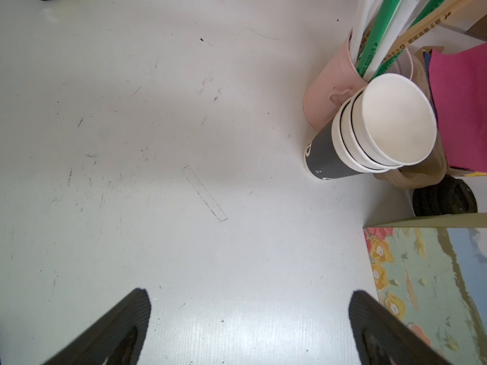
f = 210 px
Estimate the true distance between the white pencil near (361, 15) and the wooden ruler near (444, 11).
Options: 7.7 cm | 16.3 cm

7.7 cm

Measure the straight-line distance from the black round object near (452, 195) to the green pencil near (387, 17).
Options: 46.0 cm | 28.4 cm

28.4 cm

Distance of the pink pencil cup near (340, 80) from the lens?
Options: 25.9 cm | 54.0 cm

25.9 cm

